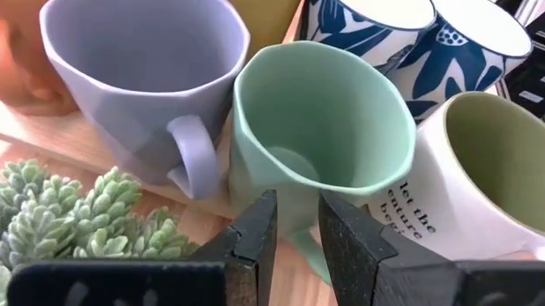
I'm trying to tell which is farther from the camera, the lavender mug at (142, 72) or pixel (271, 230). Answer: the lavender mug at (142, 72)
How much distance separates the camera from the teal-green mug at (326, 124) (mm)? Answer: ~194 mm
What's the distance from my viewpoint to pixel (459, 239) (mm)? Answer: ~156 mm
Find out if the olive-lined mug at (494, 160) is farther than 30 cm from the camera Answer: nope
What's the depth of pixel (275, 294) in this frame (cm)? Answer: ~21.5 cm
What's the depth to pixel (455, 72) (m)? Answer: ~0.197 m
